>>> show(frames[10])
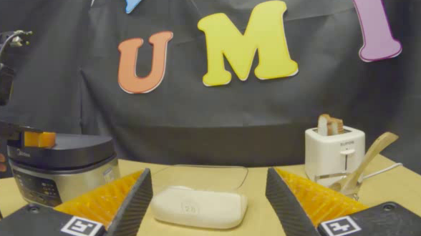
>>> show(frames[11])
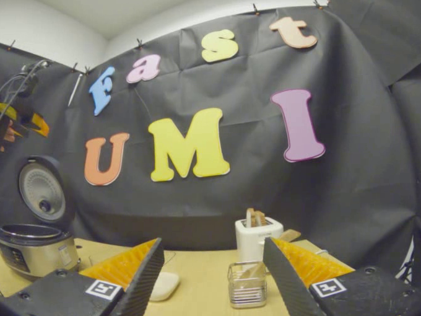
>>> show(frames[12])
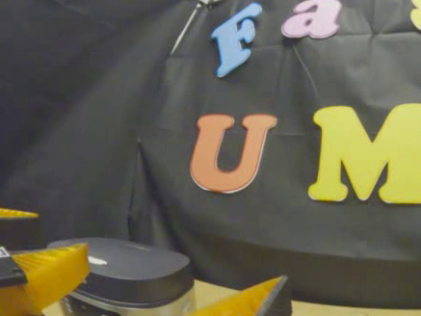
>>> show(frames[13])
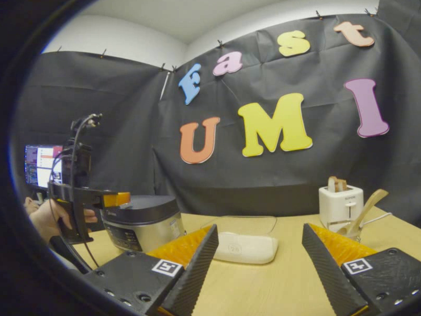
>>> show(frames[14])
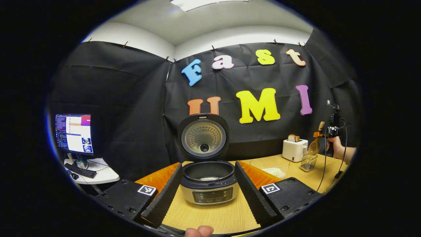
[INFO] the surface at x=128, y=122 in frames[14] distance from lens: 69.6 cm
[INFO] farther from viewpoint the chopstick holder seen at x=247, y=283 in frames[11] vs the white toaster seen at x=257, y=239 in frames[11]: the white toaster
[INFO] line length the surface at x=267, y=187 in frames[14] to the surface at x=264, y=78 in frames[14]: 88.7 cm
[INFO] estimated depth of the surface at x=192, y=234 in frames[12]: 109.2 cm
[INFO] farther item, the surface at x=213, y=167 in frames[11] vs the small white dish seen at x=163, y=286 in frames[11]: the surface at x=213, y=167 in frames[11]
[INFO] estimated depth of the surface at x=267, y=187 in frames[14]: 6.2 cm
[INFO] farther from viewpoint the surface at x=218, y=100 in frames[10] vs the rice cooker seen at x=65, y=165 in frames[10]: the surface at x=218, y=100 in frames[10]
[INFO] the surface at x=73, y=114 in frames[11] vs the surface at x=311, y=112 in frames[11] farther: the surface at x=73, y=114 in frames[11]
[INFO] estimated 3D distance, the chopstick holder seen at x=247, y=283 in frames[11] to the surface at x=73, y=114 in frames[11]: 146.7 cm
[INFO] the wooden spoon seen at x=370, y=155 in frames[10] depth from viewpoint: 32.2 cm
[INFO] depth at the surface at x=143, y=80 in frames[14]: 80.6 cm
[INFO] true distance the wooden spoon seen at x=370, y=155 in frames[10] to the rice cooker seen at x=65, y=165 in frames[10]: 52.6 cm
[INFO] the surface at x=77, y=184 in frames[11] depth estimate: 98.3 cm
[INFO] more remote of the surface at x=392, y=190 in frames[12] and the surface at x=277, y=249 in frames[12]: the surface at x=277, y=249 in frames[12]
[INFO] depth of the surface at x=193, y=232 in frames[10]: 41.2 cm
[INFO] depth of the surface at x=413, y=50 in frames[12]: 78.4 cm
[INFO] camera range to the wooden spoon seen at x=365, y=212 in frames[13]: 23.4 cm
